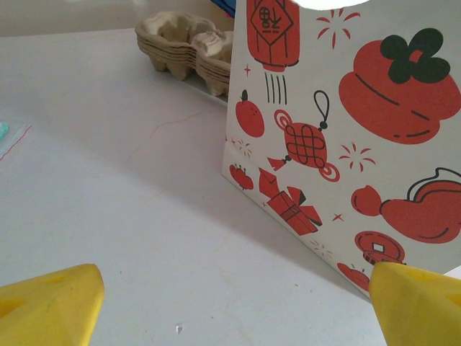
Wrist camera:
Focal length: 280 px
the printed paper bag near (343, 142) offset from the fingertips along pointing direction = 10.2 cm.
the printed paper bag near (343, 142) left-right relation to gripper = Right.
